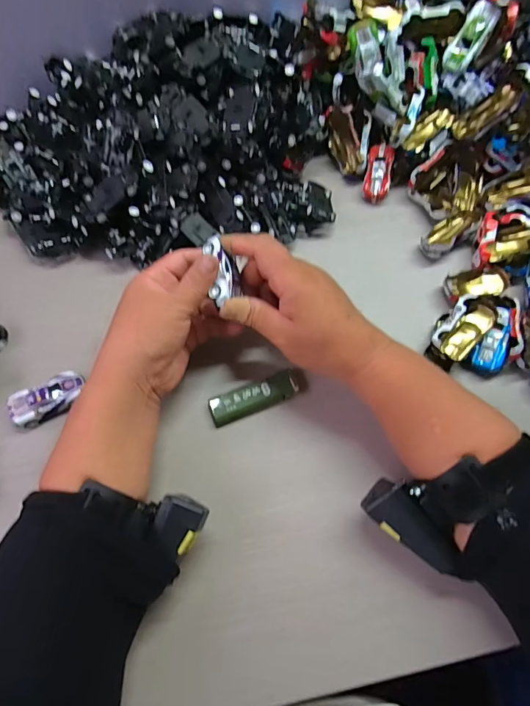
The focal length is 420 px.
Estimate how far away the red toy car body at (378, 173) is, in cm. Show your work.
Opposite edges: (383, 143), (373, 204)
Real span ≈ 6.9 cm
Span in the image = √((383 − 373)² + (204 − 143)²) = 62 px
Distance from the camera = focal length × real span ÷ span in the image = 420 × 6.9 ÷ 62 = 46.7 cm
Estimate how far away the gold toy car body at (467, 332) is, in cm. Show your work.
Opposite edges: (491, 308), (447, 357)
Real span ≈ 6.1 cm
Span in the image = √((491 − 447)² + (357 − 308)²) = 66 px
Distance from the camera = focal length × real span ÷ span in the image = 420 × 6.1 ÷ 66 = 38.8 cm
